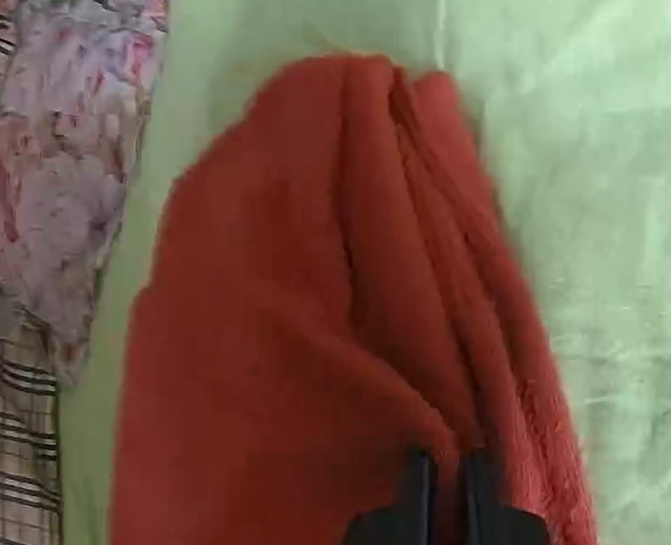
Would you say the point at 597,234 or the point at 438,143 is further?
the point at 438,143

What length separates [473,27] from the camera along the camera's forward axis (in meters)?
0.162

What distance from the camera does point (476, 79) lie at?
16.1 centimetres

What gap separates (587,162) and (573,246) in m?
0.022

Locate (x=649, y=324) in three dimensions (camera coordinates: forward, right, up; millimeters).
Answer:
(108, 69, -11)

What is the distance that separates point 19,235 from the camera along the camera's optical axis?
20.81 inches

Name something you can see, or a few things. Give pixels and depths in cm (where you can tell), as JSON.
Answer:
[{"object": "red garment", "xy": [284, 307]}, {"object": "pink patterned cloth", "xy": [48, 196], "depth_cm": 52.5}]

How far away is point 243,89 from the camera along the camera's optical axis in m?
0.312

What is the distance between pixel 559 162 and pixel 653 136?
0.089 ft

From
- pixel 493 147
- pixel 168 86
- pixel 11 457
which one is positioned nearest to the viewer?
pixel 493 147

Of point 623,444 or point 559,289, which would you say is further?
point 559,289

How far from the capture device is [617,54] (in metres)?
0.122

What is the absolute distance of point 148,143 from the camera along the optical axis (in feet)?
1.547

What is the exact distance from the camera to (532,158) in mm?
142

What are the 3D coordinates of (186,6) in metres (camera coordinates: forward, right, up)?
(0.432, -0.137, 0.228)

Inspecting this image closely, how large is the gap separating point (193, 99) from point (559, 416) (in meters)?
0.366

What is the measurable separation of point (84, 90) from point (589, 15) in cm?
51.1

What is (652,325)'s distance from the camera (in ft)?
0.353
